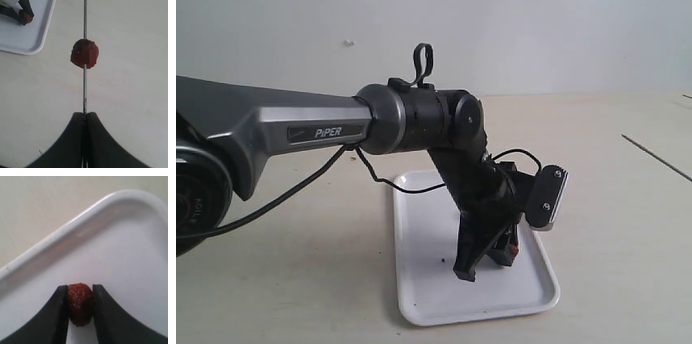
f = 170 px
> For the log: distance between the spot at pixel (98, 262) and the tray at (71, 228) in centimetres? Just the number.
3.1
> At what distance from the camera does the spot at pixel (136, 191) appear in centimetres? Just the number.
11.5
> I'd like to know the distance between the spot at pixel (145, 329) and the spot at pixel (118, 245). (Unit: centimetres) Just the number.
6.4
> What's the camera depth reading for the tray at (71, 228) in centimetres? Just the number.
12.0
